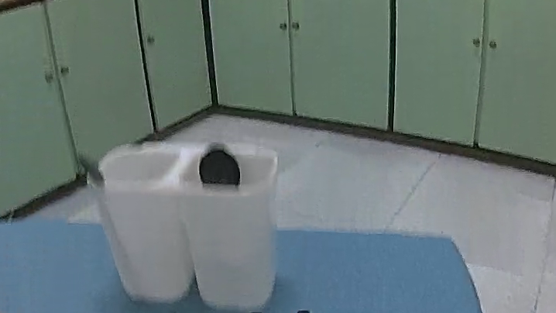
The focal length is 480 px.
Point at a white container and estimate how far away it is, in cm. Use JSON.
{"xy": [228, 223], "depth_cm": 35.4}
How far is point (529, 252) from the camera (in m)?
1.250
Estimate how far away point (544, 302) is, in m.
1.065
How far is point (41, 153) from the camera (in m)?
1.589
